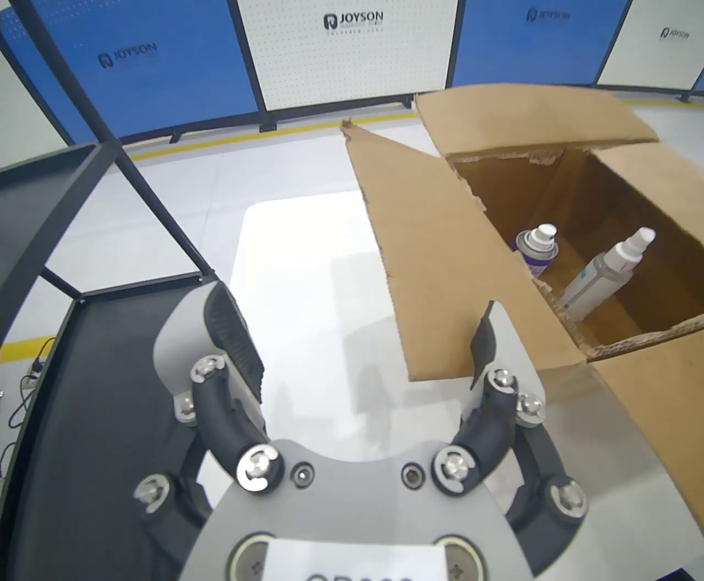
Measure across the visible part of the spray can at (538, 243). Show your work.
Physical size ≈ 4.1 cm
Opposite edges: (529, 230), (552, 262)
Size in pixels = √((552 - 529)² + (262 - 230)²) = 39 px
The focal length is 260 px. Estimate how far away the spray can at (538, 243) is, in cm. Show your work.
Depth = focal length · physical size / size in pixels = 260 · 4.1 / 39 = 27.3 cm
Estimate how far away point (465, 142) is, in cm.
28.4
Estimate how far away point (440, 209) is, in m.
0.19
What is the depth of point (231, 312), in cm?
10.4
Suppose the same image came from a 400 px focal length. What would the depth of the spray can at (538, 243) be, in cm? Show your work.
Depth = focal length · physical size / size in pixels = 400 · 4.1 / 39 = 42.1 cm
